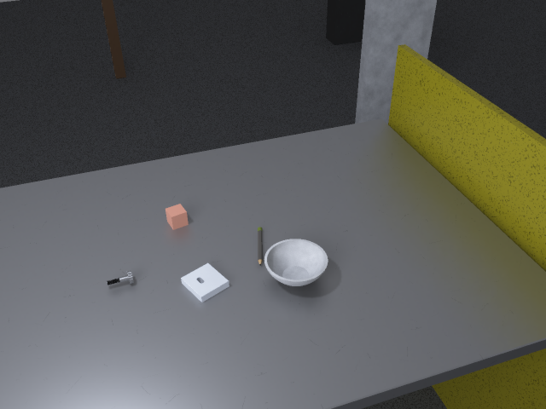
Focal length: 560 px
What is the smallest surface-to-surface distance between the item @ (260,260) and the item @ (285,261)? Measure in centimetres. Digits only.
2.9
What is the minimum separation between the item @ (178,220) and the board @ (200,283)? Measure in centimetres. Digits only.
14.2
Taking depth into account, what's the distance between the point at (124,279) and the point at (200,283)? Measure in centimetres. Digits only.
14.0
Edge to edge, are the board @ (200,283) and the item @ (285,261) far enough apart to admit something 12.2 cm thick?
nope
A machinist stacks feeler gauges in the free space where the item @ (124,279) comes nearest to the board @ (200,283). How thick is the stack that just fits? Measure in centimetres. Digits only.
8.6
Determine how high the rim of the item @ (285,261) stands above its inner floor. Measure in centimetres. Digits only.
3.9
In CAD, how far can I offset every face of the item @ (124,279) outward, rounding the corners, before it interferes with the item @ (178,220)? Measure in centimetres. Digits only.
15.0
